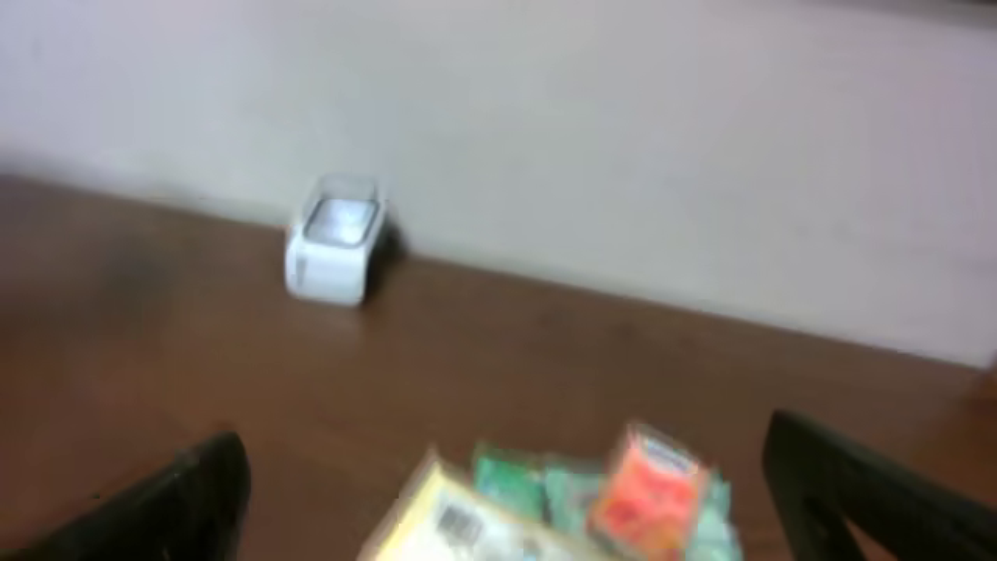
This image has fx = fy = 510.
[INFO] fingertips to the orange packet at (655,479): 9.8 inches
